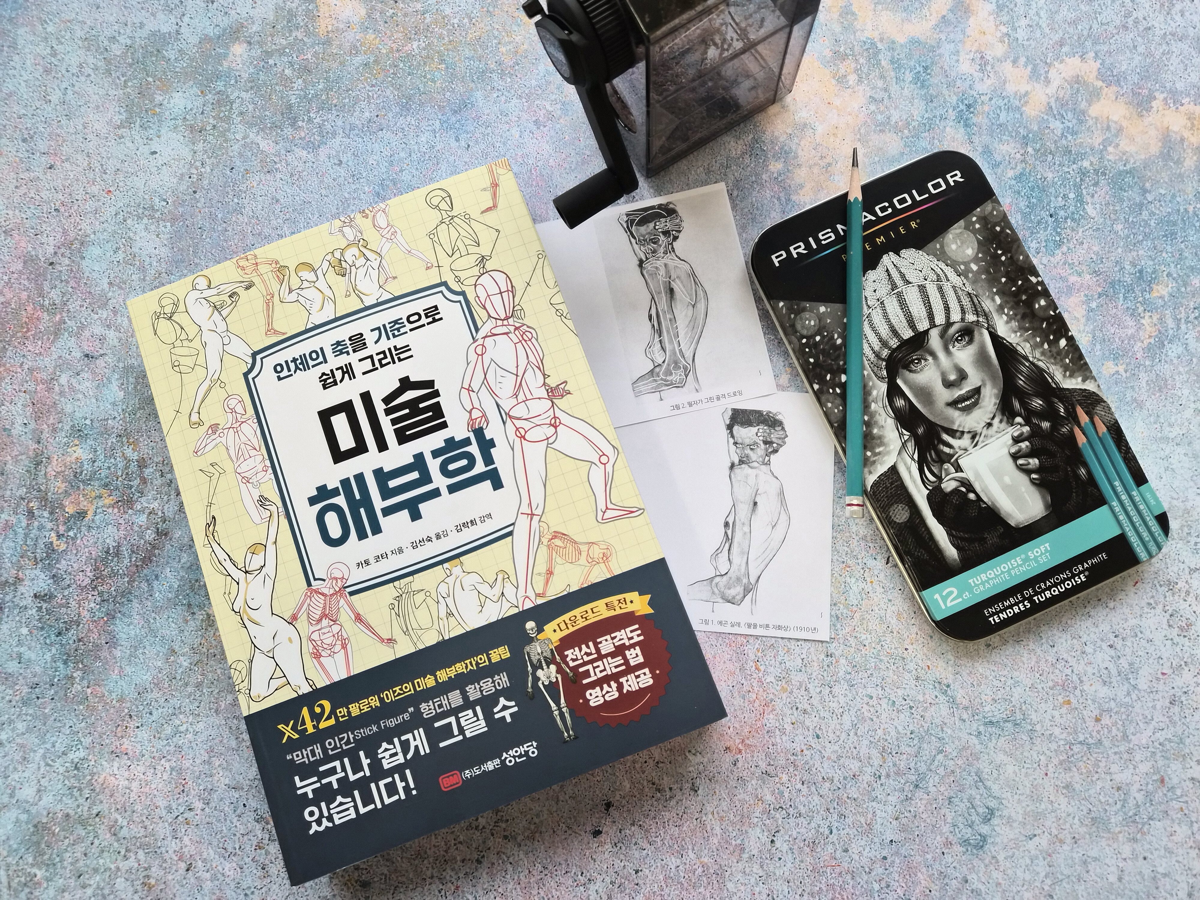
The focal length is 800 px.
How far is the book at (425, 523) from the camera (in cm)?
34.4
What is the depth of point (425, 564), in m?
0.33
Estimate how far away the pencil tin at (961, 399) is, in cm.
34.3
